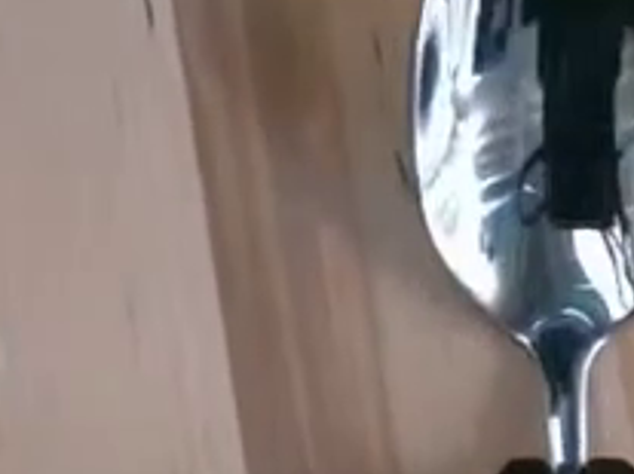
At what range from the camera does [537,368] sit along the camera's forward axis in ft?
0.344

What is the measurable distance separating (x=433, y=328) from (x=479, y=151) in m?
0.022

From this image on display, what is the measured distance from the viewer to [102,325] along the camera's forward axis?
115 millimetres

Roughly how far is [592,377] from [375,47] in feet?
0.149

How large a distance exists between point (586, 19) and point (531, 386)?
0.039 meters

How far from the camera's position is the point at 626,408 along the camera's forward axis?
0.338 feet

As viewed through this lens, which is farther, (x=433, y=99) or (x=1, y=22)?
(x=1, y=22)

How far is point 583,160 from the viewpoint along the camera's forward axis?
0.308 feet

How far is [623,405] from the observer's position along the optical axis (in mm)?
103

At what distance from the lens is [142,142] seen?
119 millimetres

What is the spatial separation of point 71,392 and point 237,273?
0.073 feet

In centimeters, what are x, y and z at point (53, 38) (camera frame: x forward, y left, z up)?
(12.4, 3.0, 2.3)

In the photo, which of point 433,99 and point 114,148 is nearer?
point 433,99

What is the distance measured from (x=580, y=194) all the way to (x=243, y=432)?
4.5cm

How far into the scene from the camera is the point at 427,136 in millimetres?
98

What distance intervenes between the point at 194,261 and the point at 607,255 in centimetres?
4.7

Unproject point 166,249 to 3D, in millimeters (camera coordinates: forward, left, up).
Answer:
(116, 16, -2)

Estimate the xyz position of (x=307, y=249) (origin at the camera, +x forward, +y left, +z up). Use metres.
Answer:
(0.113, 0.001, -0.002)

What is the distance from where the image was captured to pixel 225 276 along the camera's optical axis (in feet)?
0.374

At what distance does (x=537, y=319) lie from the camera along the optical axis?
0.094 meters
